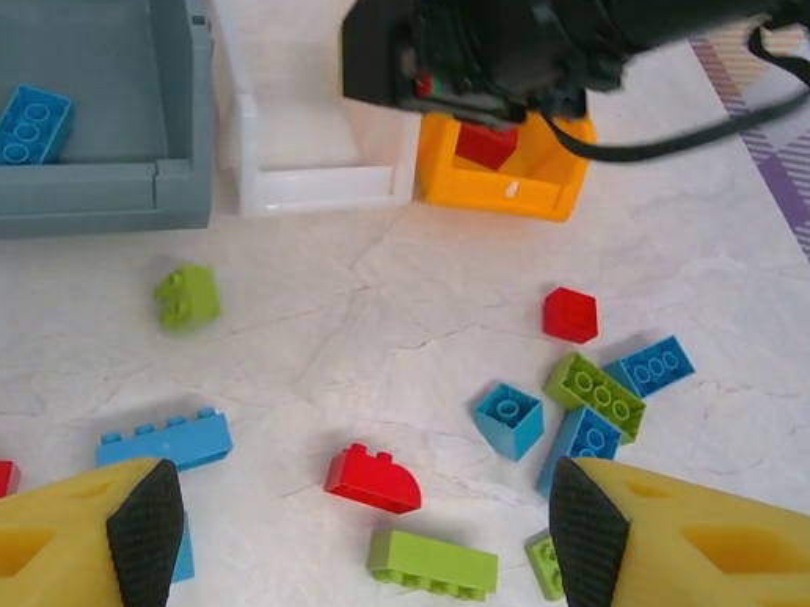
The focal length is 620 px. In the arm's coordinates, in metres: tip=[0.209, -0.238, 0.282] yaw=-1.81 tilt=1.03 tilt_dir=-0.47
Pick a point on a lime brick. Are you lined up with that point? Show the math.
Lime brick: pixel (434, 563)
Spot straight below the gripper: (173, 583)
Gap right in the image ≈ 0.127 m
Gap up in the image ≈ 0.009 m
Image right, in the arm's axes = (cos(yaw), sin(yaw)) = (cos(-1.81), sin(-1.81)) = (-0.237, -0.972)
Image up, in the arm's axes = (-sin(yaw), cos(yaw)) = (0.972, -0.237)
Move = gap right × image right + gap up × image up = 0.127 × (-0.237, -0.972) + 0.009 × (0.972, -0.237) = (-0.021, -0.126) m
Target = tip + move = (0.209, -0.238) + (-0.021, -0.126) = (0.188, -0.364) m
Distance to move = √((-0.021)² + (-0.126)²) = 0.128 m
Lined up (within 0.02 m)? 0.128 ≥ 0.02, so no
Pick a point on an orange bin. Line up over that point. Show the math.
Orange bin: pixel (496, 187)
Spot straight below the gripper: (173, 583)
Gap right in the image ≈ 0.186 m
Gap up in the image ≈ 0.256 m
Image right, in the arm's axes = (cos(yaw), sin(yaw)) = (cos(-1.81), sin(-1.81)) = (-0.237, -0.972)
Image up, in the arm's axes = (-sin(yaw), cos(yaw)) = (0.972, -0.237)
Move = gap right × image right + gap up × image up = 0.186 × (-0.237, -0.972) + 0.256 × (0.972, -0.237) = (0.205, -0.241) m
Target = tip + move = (0.209, -0.238) + (0.205, -0.241) = (0.414, -0.479) m
Distance to move = √(0.205² + (-0.241)²) = 0.316 m
Lined up before the move (within 0.02 m)? 0.316 ≥ 0.02, so no
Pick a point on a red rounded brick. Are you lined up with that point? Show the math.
Red rounded brick: pixel (374, 479)
Spot straight below the gripper: (173, 583)
Gap right in the image ≈ 0.095 m
Gap up in the image ≈ 0.051 m
Image right, in the arm's axes = (cos(yaw), sin(yaw)) = (cos(-1.81), sin(-1.81)) = (-0.237, -0.972)
Image up, in the arm's axes = (-sin(yaw), cos(yaw)) = (0.972, -0.237)
Move = gap right × image right + gap up × image up = 0.095 × (-0.237, -0.972) + 0.051 × (0.972, -0.237) = (0.027, -0.104) m
Target = tip + move = (0.209, -0.238) + (0.027, -0.104) = (0.236, -0.342) m
Distance to move = √(0.027² + (-0.104)²) = 0.107 m
Lined up (within 0.02 m)? 0.107 ≥ 0.02, so no
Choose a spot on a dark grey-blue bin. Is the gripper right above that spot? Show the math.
Dark grey-blue bin: pixel (41, 195)
Spot straight below the gripper: (173, 583)
Gap right in the image ≈ -0.098 m
Gap up in the image ≈ 0.176 m
Image right, in the arm's axes = (cos(yaw), sin(yaw)) = (cos(-1.81), sin(-1.81)) = (-0.237, -0.972)
Image up, in the arm's axes = (-sin(yaw), cos(yaw)) = (0.972, -0.237)
Move = gap right × image right + gap up × image up = -0.098 × (-0.237, -0.972) + 0.176 × (0.972, -0.237) = (0.194, 0.054) m
Target = tip + move = (0.209, -0.238) + (0.194, 0.054) = (0.403, -0.184) m
Distance to move = √(0.194² + 0.054²) = 0.201 m
Lined up (within 0.02 m)? 0.201 ≥ 0.02, so no
